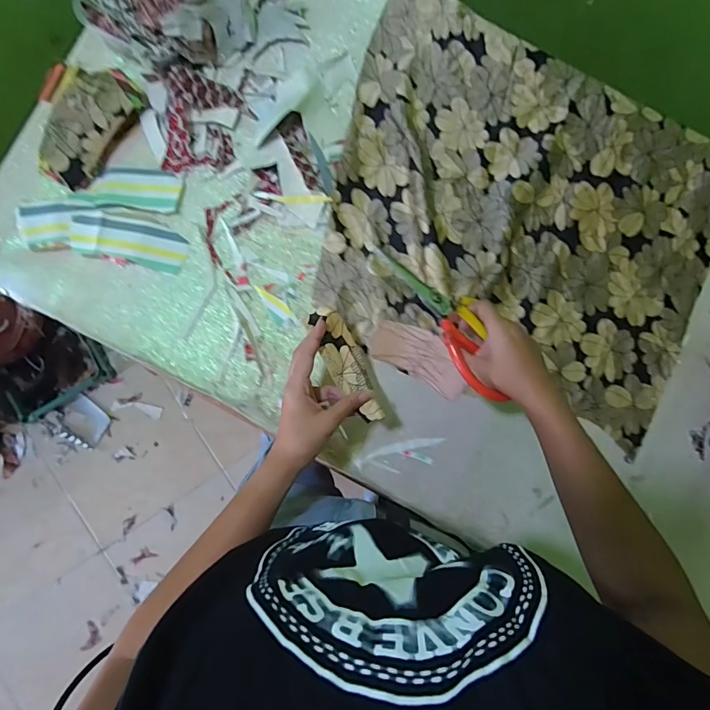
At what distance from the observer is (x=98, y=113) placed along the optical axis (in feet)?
1.640

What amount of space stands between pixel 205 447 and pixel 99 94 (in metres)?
0.959

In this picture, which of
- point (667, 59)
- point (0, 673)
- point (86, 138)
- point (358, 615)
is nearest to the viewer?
point (358, 615)

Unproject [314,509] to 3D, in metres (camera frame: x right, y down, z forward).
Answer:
(-0.045, 0.167, 0.457)

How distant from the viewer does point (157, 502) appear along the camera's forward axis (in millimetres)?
1204

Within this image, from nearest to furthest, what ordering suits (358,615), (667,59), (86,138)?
(358,615)
(86,138)
(667,59)

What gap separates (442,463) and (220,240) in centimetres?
38.7

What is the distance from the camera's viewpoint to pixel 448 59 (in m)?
0.554

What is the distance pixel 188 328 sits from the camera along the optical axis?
1.700 ft

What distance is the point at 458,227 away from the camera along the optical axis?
54.0 cm

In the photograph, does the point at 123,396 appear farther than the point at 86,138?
Yes

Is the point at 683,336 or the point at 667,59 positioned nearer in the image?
the point at 683,336

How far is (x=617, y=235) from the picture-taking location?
0.549m

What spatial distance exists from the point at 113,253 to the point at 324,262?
255 millimetres

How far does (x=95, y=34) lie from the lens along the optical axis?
519mm

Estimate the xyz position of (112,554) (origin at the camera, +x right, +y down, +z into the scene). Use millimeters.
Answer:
(-692, 568, 1184)

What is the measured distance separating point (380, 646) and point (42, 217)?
1.884 ft

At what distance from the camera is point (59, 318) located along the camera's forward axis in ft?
1.689

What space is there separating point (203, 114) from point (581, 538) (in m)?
0.624

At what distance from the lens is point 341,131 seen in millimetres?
550

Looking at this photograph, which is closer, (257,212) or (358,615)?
(358,615)

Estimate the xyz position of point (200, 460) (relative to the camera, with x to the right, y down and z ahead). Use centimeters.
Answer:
(-45.9, 31.2, 124.0)

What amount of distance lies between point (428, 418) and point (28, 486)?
125.4cm
